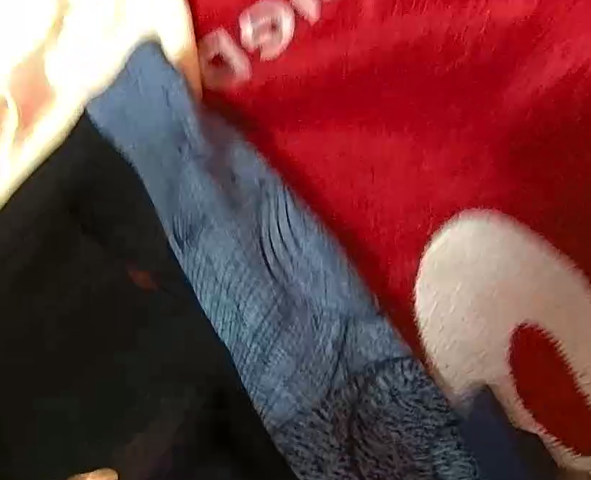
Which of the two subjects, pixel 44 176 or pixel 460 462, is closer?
pixel 460 462

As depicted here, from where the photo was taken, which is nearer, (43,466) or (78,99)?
(43,466)

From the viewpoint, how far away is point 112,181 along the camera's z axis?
0.565 feet

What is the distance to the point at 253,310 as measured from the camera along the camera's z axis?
119 mm

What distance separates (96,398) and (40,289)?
5.7 cm

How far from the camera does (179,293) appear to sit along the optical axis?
0.137m

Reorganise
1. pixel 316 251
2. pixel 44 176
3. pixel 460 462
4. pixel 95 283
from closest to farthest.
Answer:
pixel 460 462 → pixel 316 251 → pixel 95 283 → pixel 44 176

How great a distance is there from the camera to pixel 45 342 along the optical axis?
0.494 feet

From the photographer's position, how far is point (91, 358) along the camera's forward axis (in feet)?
0.458

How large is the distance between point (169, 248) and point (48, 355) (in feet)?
0.216

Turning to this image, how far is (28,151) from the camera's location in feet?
0.730

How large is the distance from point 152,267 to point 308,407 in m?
0.072

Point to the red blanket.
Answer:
(564,2)

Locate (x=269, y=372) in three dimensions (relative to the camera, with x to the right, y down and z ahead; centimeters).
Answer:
(-0.7, 3.4, 11.2)

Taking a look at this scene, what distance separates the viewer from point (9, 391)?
0.489 ft

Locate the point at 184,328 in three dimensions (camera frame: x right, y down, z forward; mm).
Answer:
(-34, 26, 131)

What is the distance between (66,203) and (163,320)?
84mm

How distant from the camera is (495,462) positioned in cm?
7.8

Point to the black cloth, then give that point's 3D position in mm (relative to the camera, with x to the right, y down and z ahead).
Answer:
[57,328], at (-91, 31, 151)

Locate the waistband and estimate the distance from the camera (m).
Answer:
(318, 335), 0.113 m
